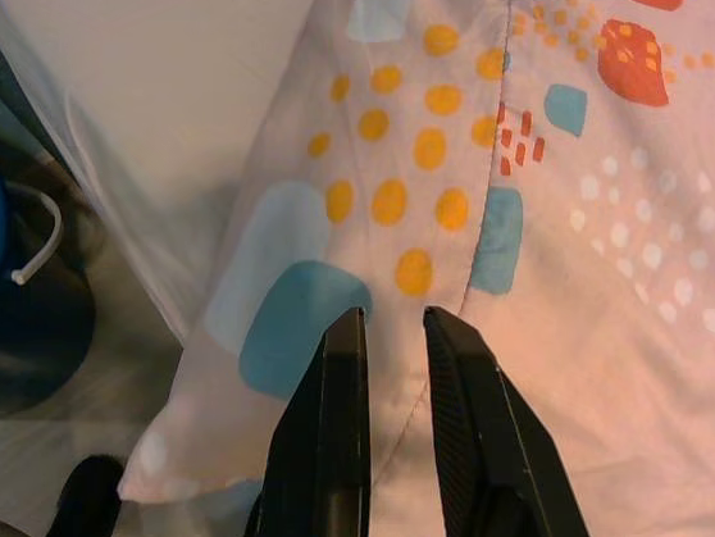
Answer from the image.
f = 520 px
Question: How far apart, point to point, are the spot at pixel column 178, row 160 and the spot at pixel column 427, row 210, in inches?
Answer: 8.4

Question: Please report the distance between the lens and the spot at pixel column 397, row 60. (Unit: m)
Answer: 0.189

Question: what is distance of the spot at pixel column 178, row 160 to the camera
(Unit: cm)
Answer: 32.2

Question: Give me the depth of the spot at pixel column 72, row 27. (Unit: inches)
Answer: 14.0

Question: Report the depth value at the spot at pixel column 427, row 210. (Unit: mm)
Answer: 165

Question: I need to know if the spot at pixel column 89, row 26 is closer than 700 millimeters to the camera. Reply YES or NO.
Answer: YES.

